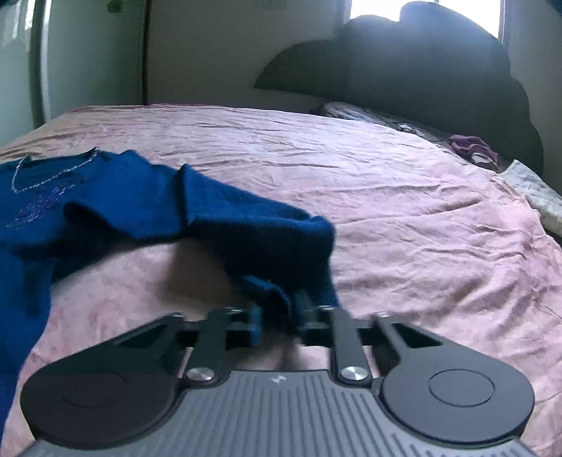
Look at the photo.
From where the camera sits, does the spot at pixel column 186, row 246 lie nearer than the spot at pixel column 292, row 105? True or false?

True.

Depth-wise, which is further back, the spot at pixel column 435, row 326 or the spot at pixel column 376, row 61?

spot at pixel column 376, row 61

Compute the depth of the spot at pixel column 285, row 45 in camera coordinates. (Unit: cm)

116.3

